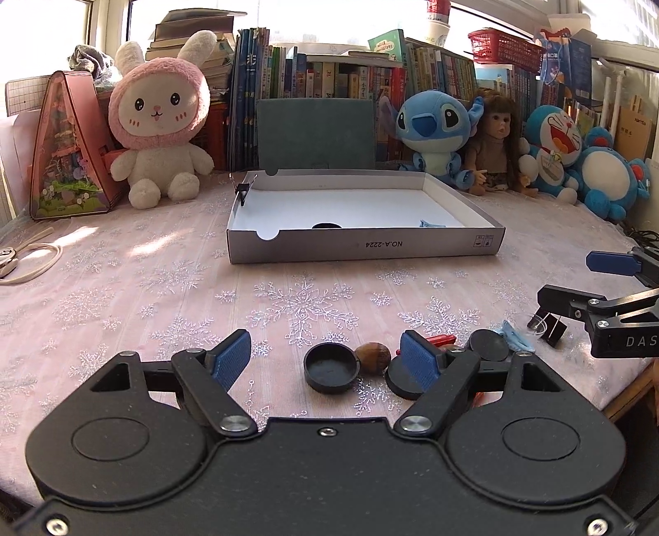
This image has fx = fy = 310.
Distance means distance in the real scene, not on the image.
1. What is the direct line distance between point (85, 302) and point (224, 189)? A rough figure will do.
30 cm
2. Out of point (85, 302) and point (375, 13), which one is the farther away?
point (375, 13)
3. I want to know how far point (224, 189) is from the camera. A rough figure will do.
46 cm
